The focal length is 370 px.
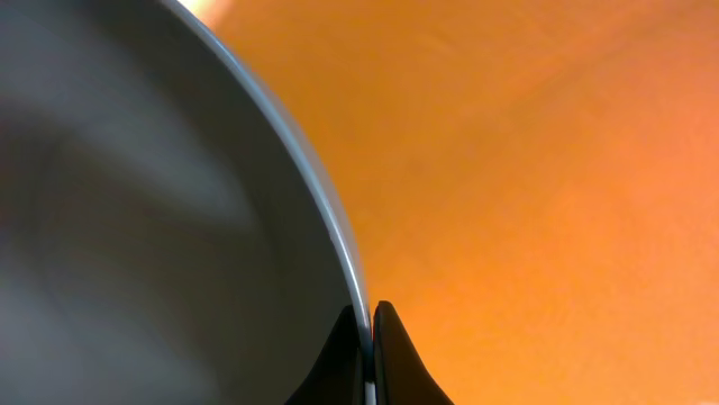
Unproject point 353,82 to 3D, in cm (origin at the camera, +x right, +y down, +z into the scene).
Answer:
(-0.4, -15.4, 47.5)

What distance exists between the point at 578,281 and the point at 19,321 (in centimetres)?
48.3

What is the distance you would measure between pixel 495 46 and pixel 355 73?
0.170 metres

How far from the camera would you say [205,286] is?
129 millimetres

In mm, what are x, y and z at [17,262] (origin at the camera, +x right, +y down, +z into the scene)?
(-125, 23, 134)

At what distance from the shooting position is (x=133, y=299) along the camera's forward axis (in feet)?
0.438

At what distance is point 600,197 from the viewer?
0.391 metres

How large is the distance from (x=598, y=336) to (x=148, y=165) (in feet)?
1.640

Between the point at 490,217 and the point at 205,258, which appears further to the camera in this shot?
the point at 490,217

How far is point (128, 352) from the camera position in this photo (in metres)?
0.135

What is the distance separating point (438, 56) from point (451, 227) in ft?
0.701

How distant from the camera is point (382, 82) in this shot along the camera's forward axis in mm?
465

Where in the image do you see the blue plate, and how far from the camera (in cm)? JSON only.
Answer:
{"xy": [169, 225], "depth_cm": 12.7}

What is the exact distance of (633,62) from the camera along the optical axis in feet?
1.172

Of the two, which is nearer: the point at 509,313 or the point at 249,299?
the point at 249,299

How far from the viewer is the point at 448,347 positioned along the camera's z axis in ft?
1.685

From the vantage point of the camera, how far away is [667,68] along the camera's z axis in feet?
1.144

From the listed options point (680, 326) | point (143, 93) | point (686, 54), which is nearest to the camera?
point (143, 93)
